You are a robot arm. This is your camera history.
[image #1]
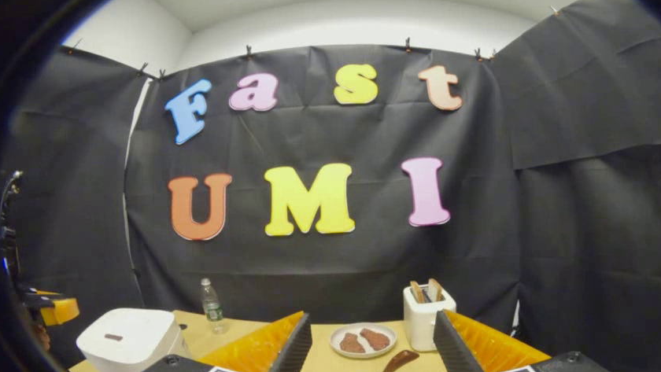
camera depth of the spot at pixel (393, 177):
99 centimeters.
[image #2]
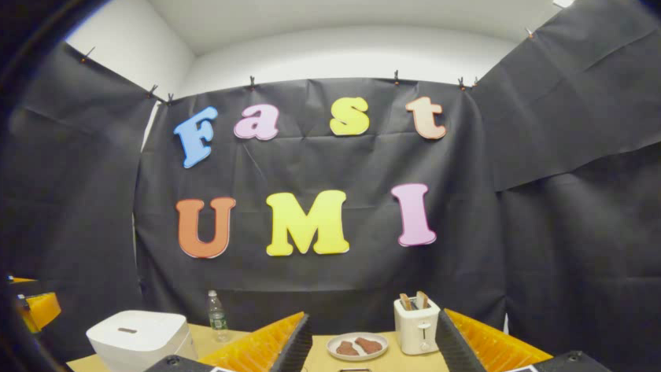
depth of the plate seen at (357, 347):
64 centimeters.
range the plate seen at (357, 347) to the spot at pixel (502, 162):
110 centimeters.
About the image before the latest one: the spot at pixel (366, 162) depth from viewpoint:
102 centimeters.
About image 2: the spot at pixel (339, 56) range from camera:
165 centimeters.
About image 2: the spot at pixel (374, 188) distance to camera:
112 centimeters.
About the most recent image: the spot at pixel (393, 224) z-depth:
105 centimeters.
